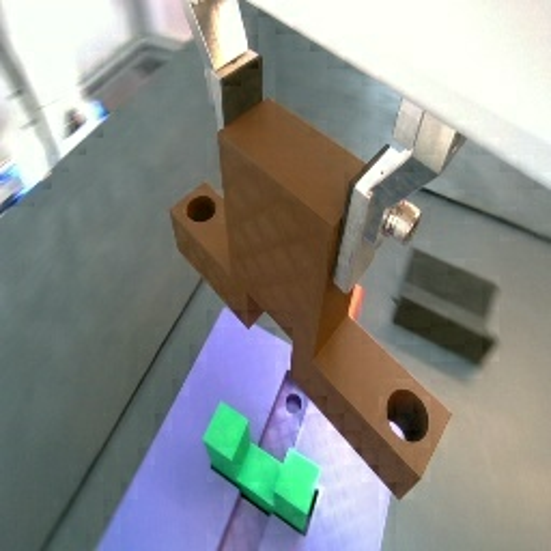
The distance from the camera to the purple board located at (205, 384) is 37.6 centimeters.
Between the point at (362, 207) and the point at (474, 259), the one more in the foreground is the point at (362, 207).
The z-distance from the camera to the point at (160, 444) is 34.6 centimeters.
Of the two, the point at (506, 190) and the point at (227, 166), the one nearest the camera is the point at (227, 166).
The distance from the camera to the point at (388, 483) is 17.6 centimeters.
The point at (61, 306) is at a depth of 37.2 centimeters.
